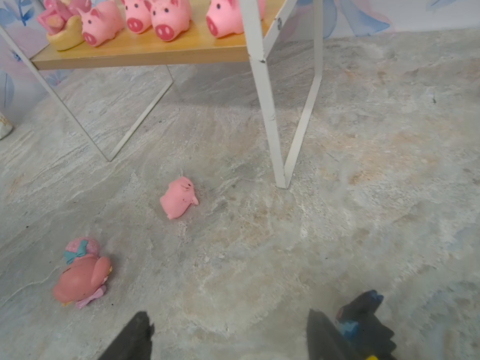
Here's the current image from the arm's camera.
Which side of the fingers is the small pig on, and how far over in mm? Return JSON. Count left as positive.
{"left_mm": 64}
